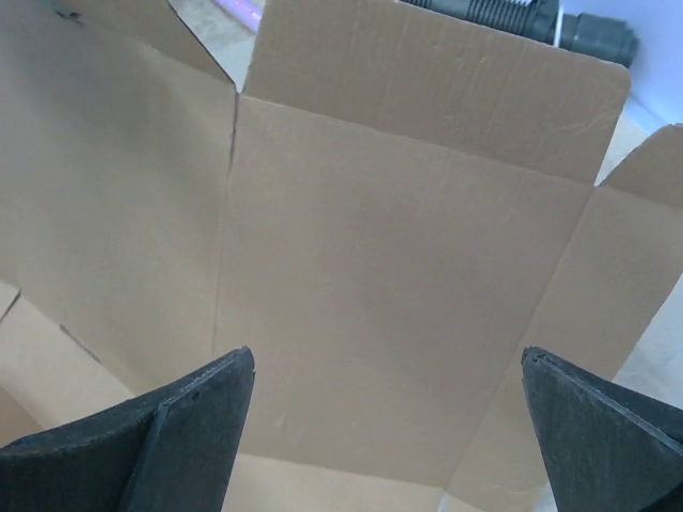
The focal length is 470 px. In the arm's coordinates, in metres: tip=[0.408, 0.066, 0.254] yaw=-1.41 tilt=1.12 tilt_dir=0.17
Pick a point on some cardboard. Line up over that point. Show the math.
Cardboard: at (352, 219)
Where the gripper would land: (397, 375)
Error right in the picture ≈ -0.022 m
Error up in the picture ≈ 0.077 m
Picture right, in the arm's axes = (cos(yaw), sin(yaw)) = (cos(-1.41), sin(-1.41)) = (0.160, -0.987)
Picture up, in the arm's axes = (-sin(yaw), cos(yaw)) = (0.987, 0.160)
Move = error right * picture right + error up * picture up = -0.022 * (0.160, -0.987) + 0.077 * (0.987, 0.160) = (0.072, 0.034) m
New position = tip + move = (0.408, 0.066) + (0.072, 0.034) = (0.480, 0.100) m
Distance to move = sqrt(0.072^2 + 0.034^2) = 0.080 m
Lined up before the move (within 0.02 m)? 0.080 >= 0.02, so no
